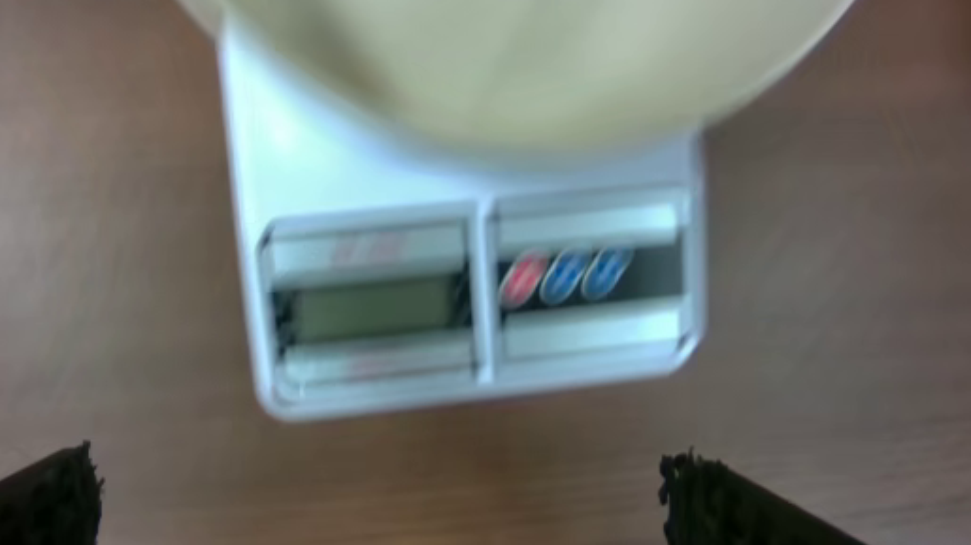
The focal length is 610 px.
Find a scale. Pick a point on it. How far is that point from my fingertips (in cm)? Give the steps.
Where the fingertips would meet: at (391, 488), depth ≈ 9.5 cm
Scale: at (460, 280), depth ≈ 20.0 cm
Forward = object depth - fingertip depth = 20.0 - 9.5 = 10.5 cm
Right of the fingertips ≈ 2.2 cm
Down from the fingertips ≈ -3.1 cm
Total distance = √(forward² + right² + down²) = √(10.5² + 2.2² + (-3.1)²) = 11.2 cm
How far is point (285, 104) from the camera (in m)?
0.191
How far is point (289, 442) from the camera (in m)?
0.217
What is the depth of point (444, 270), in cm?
19.9
